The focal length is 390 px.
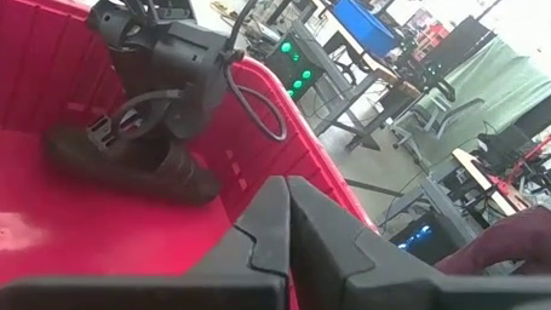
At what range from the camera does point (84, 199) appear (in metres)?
0.499

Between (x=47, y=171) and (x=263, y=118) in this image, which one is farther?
(x=263, y=118)

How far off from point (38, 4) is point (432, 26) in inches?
181.89

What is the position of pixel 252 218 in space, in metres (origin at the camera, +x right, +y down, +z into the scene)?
(-0.005, 0.012, 0.078)

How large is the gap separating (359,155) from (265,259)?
446.5 centimetres

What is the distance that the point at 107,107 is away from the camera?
540mm

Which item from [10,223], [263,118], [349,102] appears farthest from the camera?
[349,102]

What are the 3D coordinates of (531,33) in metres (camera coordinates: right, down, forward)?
(2.717, -1.307, 4.363)

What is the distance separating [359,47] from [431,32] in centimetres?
106.5

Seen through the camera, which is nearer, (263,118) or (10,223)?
(10,223)

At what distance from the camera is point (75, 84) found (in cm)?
48.8

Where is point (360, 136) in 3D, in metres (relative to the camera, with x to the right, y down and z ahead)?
(0.893, -0.207, 4.298)

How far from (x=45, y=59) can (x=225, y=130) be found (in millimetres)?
304

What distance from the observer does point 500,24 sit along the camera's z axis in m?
4.513

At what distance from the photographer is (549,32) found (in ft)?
14.074

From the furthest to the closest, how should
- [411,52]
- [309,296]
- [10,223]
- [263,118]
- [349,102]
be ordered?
[411,52], [349,102], [263,118], [10,223], [309,296]

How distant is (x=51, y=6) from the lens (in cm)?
40.8

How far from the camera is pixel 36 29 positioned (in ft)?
1.357

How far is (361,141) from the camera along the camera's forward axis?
4.570 metres

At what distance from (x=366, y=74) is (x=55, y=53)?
3.757 m

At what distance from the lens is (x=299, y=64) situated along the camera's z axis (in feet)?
13.896

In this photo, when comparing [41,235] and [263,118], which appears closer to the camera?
[41,235]

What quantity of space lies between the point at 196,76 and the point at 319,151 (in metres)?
0.229
